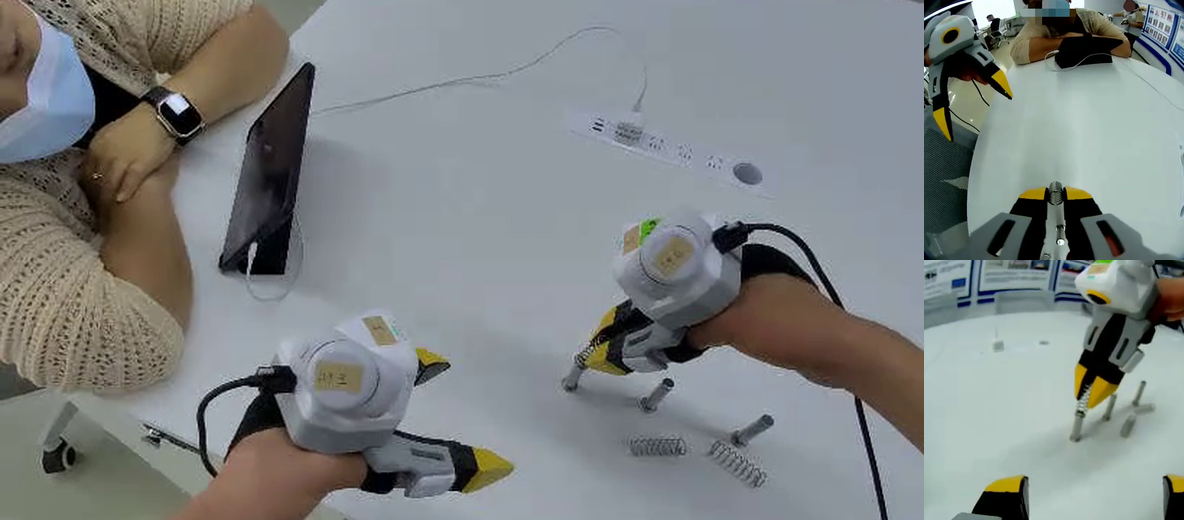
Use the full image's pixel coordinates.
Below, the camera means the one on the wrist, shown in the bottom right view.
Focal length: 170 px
Determine the distance from point (x=1083, y=265) to the held spring near (x=1086, y=397).
2596 millimeters.
Determine the distance from point (x=1175, y=326) to point (x=1005, y=280).
2309 millimeters.
Determine the distance from point (x=1150, y=446) to point (x=1118, y=432).
64 millimeters.
Determine the distance from point (x=988, y=291) to point (x=1138, y=358).
2165 millimeters.
Depth estimate for the held spring near (x=1086, y=397), please.
227 millimeters.
How far is point (x=988, y=291) from where the picture was taken?
1763 millimeters.
Quick one: depth of point (x=1175, y=326)?
1863 millimeters.
Is it point (x=1138, y=358) or point (x=1150, y=446) that's farther from the camera?
Point (x=1150, y=446).
